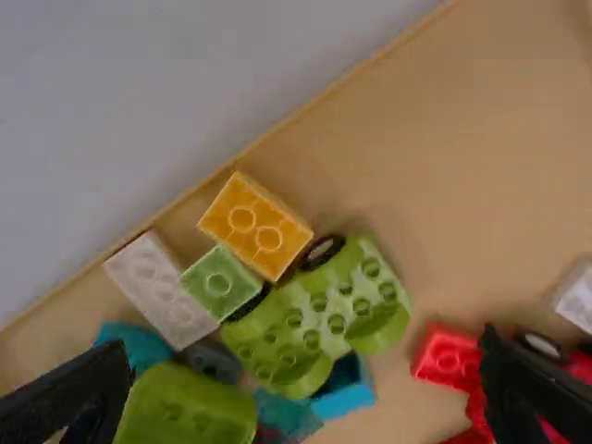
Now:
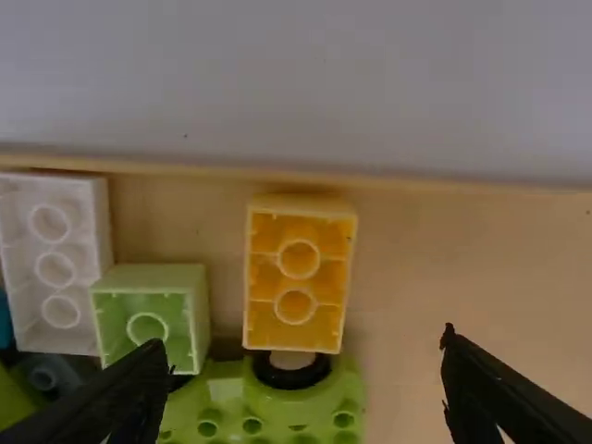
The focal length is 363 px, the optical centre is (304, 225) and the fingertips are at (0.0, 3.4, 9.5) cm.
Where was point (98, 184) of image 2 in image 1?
[151, 234]
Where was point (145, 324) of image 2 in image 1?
[217, 281]
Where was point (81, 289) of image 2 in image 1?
[184, 298]
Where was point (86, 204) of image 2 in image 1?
[154, 249]
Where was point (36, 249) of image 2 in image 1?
[148, 287]
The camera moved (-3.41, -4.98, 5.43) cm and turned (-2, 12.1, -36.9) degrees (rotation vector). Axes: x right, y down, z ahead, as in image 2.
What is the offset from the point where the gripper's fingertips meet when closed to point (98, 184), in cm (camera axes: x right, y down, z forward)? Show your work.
Match in image 1: (151, 234)
Lens distortion: small
Corrected for the turn = (151, 234) rotated by (2, -12.1, 36.9) degrees = (89, 91)
Parallax in y = 91 - 184 = -93 px
Pixels from centre = 91 - 225 = -134 px
Depth = (focal length * move down - pixels from centre * move ahead) / parallax = (363 * (-4.98) - (-134) * 5.43) / (-93) = (-1807.74 - (-727.62)) / (-93) = -1080.12 / (-93) = 11.6 cm
Right of the camera = (x - centre x) * depth / focal length = (98 - 304) * 11.6 / 363 = -6.6 cm
Down from the camera = (y - centre y) * depth / focal length = (184 - 225) * 11.6 / 363 = -1.3 cm
From the fingertips = (right, down, depth) - fingertips = (-6.6, -1.3, 11.6) - (0.0, 3.4, 9.5) = (-6.6, -4.7, 2.1) cm
Between the fingers? no
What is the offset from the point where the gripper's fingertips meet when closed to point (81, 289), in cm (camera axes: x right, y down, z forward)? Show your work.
Match in image 1: (184, 298)
Lens distortion: small
Corrected for the turn = (184, 298) rotated by (2, -12.1, 36.9) degrees = (78, 172)
Parallax in y = 172 - 289 = -117 px
Pixels from centre = 172 - 225 = -53 px
Depth = (focal length * move down - pixels from centre * move ahead) / parallax = (363 * (-4.98) - (-53) * 5.43) / (-117) = (-1807.74 - (-287.79)) / (-117) = -1519.95 / (-117) = 13.0 cm
Right of the camera = (x - centre x) * depth / focal length = (81 - 304) * 13.0 / 363 = -8.0 cm
Down from the camera = (y - centre y) * depth / focal length = (289 - 225) * 13.0 / 363 = 2.3 cm
From the fingertips = (right, down, depth) - fingertips = (-8.0, 2.3, 13.0) - (0.0, 3.4, 9.5) = (-8.0, -1.1, 3.5) cm
Between the fingers? no
